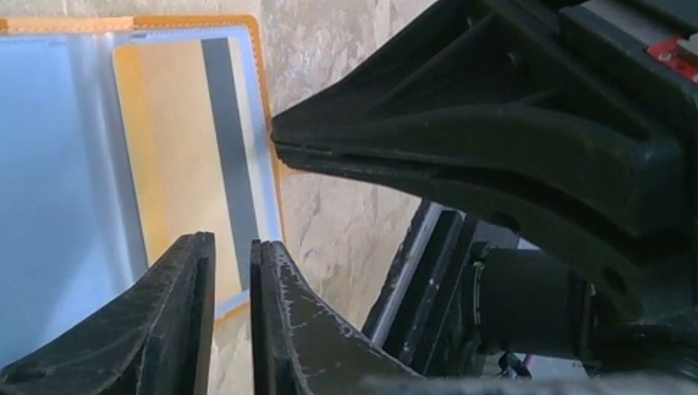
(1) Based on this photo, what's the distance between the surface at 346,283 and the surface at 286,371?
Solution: 8.8 inches
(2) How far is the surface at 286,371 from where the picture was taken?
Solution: 2.9 inches
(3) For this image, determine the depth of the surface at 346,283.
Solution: 11.7 inches
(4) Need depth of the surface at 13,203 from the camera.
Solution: 5.5 inches
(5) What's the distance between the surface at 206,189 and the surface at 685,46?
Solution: 5.2 inches
